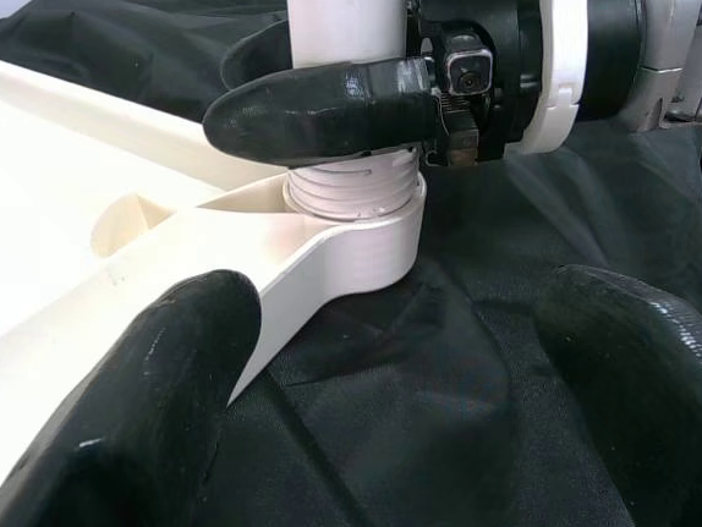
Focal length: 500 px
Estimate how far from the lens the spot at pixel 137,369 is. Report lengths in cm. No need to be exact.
6 centimeters
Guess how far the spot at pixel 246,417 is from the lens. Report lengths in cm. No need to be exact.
16 centimeters
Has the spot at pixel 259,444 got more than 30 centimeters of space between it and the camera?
No
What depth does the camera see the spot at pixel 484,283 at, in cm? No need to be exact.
20 centimeters
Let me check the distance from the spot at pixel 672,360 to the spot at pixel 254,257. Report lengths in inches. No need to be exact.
6 inches
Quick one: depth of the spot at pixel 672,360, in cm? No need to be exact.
6 centimeters
